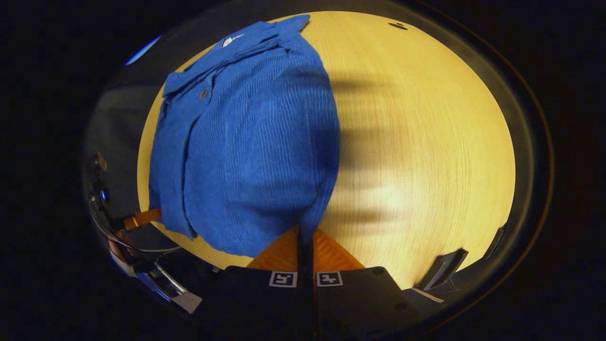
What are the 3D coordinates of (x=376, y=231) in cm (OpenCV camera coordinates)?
(7.7, 7.0, 14.0)

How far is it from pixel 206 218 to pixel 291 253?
0.15 m

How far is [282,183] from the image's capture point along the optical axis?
0.447ft

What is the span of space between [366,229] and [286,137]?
13.5 centimetres

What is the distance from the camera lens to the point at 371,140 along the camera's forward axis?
0.14m

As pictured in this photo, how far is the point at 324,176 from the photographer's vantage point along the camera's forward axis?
135 mm

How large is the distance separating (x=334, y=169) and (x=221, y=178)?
13.2 centimetres

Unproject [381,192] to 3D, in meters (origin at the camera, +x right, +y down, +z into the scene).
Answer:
(0.079, 0.021, 0.140)

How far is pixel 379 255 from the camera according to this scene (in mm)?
137

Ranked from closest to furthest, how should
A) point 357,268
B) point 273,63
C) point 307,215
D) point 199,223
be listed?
1. point 357,268
2. point 307,215
3. point 273,63
4. point 199,223

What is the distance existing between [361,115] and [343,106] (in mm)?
24

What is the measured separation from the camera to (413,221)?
128mm

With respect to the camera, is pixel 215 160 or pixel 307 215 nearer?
pixel 307 215

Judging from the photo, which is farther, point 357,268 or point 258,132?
point 258,132

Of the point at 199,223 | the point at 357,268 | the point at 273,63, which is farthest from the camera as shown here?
the point at 199,223

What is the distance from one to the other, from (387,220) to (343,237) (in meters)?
0.05

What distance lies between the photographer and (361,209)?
0.14 m

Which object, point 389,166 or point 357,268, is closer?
point 357,268

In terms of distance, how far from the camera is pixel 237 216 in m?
0.15

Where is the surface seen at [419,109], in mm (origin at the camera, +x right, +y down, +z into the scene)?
(136, -87, 125)

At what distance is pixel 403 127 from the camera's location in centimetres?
13.2

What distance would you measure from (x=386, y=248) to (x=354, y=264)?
9.1 centimetres

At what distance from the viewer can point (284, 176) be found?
13.5 centimetres
